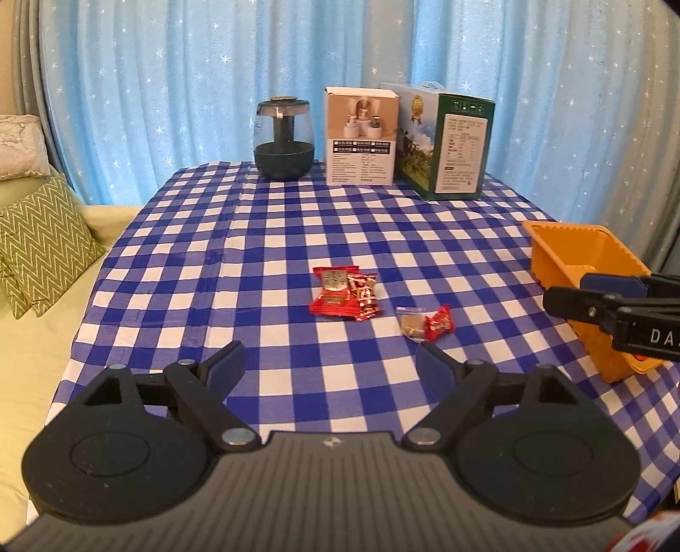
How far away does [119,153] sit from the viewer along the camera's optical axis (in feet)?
3.04

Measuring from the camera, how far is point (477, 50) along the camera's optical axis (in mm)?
605

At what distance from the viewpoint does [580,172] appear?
741mm

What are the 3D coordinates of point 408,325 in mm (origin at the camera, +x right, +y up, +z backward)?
(75, -56, -302)

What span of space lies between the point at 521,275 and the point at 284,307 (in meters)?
0.32

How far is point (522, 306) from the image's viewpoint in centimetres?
33.7

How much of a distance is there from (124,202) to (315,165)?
84.3cm

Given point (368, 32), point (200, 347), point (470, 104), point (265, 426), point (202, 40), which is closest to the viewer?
point (265, 426)

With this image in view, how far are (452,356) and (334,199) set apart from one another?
1.159 ft

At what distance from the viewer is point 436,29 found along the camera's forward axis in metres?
0.64

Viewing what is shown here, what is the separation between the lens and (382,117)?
53.2 centimetres

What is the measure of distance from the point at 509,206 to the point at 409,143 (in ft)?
0.80

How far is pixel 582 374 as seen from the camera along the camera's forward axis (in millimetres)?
247

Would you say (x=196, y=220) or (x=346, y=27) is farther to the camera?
(x=346, y=27)

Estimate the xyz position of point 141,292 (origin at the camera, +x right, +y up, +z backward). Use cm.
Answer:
(-23.0, -2.9, -33.6)

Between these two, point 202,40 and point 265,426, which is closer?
point 265,426

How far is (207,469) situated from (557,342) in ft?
1.22

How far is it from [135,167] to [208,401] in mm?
1194

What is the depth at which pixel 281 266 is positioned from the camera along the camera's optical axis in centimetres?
38.9

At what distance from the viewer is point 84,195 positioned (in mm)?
1012

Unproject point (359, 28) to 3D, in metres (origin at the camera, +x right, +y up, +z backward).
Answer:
(0.078, 0.655, -0.682)

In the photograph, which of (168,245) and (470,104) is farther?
(470,104)

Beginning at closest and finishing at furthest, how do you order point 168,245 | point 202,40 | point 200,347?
point 200,347 < point 168,245 < point 202,40
